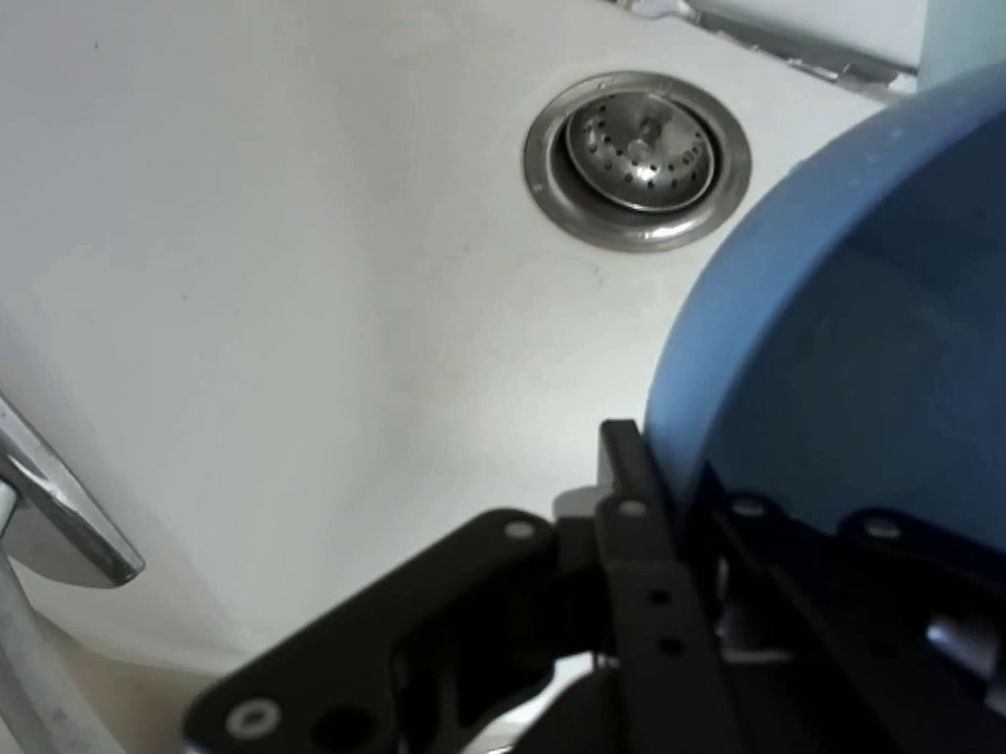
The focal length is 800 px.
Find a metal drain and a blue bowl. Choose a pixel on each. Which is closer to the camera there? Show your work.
Metal drain: pixel (639, 157), depth ~ 42.7 cm
Blue bowl: pixel (978, 339), depth ~ 18.6 cm
Comparison: 18.6 < 42.7
Answer: blue bowl
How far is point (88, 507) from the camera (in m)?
0.353
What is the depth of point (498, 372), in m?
0.559
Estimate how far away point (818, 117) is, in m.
0.369
